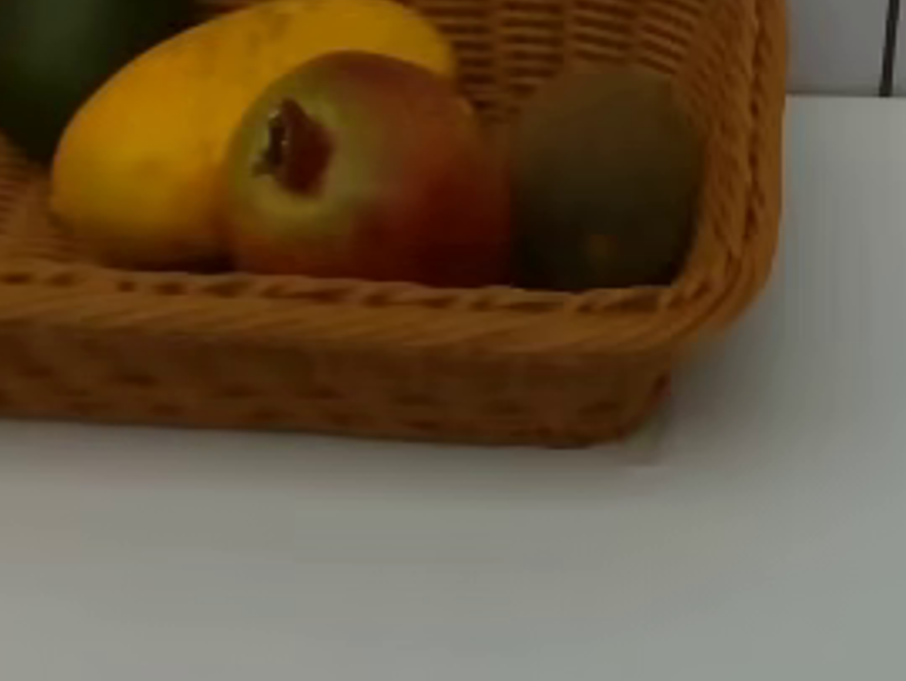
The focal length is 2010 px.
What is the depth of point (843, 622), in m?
0.52
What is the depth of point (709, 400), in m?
0.57
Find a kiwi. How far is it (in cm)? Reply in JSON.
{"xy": [602, 149], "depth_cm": 55.3}
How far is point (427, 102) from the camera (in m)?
0.53
